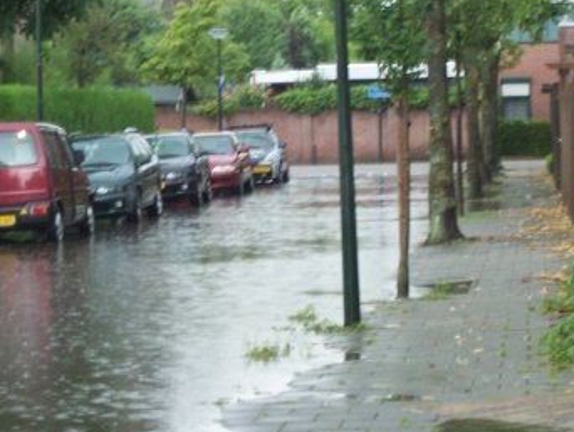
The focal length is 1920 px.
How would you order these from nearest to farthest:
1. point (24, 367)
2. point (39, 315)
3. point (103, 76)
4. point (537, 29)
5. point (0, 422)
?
point (0, 422) < point (24, 367) < point (39, 315) < point (537, 29) < point (103, 76)

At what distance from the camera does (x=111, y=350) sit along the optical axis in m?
14.6

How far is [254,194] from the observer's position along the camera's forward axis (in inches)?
1936

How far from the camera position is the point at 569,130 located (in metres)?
27.5

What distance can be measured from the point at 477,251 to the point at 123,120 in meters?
33.3

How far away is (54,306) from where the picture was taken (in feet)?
60.0

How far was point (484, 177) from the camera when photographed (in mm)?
46775

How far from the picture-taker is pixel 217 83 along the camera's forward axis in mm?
75680

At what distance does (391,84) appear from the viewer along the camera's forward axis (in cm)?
1886

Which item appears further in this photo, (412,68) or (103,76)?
(103,76)

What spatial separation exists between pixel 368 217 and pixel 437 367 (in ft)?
70.5

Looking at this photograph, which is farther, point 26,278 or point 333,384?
point 26,278

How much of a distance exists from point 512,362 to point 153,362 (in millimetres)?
2645

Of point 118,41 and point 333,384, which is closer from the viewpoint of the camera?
point 333,384

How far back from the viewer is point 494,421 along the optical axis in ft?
34.5

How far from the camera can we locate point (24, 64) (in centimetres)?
5928

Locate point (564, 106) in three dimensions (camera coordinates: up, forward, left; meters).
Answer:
(1.64, 29.01, -4.16)

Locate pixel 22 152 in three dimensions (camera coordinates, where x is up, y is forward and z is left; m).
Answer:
(0.96, 28.74, 3.97)

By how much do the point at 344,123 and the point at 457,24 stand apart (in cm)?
1632

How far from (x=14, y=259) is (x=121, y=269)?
2.94 m

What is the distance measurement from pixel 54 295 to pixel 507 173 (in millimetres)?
37975

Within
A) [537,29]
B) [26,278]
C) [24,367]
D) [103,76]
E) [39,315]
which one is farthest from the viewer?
[103,76]

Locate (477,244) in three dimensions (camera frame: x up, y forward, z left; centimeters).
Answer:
(-37, 2485, -245)
